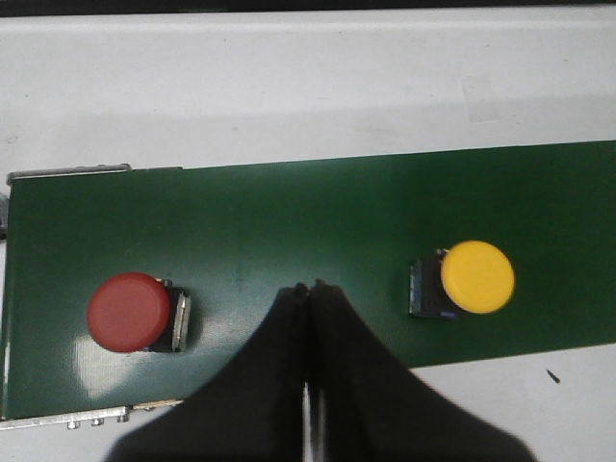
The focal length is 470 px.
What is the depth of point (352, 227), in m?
0.324
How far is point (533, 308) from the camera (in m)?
0.319
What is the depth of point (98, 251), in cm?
30.3
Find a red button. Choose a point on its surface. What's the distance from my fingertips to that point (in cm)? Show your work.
Where the fingertips would meet: pixel (307, 346), depth ~ 11.6 cm
Red button: pixel (129, 310), depth ~ 23.7 cm
Ahead = object depth - fingertip depth = 23.7 - 11.6 = 12.1 cm
Right of the fingertips ~ -8.9 cm
Down from the fingertips ~ 1.6 cm
Straight-line distance = sqrt(ahead**2 + right**2 + down**2) = sqrt(12.1**2 + (-8.9)**2 + 1.6**2) = 15.1 cm
